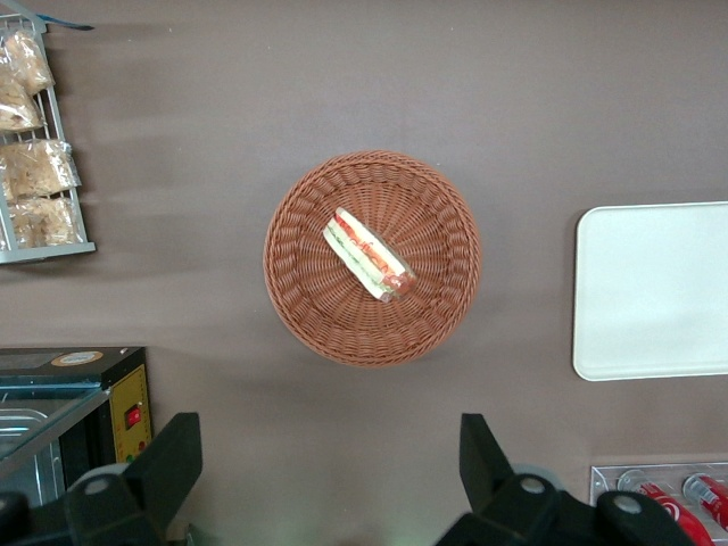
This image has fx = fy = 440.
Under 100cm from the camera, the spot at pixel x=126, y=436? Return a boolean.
True
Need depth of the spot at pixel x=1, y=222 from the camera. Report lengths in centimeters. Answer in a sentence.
From the viewpoint of this photo, the spot at pixel x=1, y=222 is 41.9cm away.
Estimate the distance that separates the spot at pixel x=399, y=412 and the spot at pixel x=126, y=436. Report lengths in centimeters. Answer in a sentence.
The spot at pixel x=399, y=412 and the spot at pixel x=126, y=436 sit about 37.8cm from each other.
